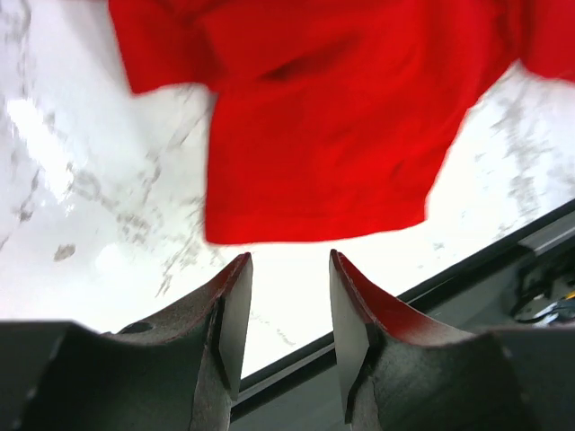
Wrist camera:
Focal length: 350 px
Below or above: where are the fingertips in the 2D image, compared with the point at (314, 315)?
above

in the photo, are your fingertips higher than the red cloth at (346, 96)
no

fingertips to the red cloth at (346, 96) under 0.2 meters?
yes

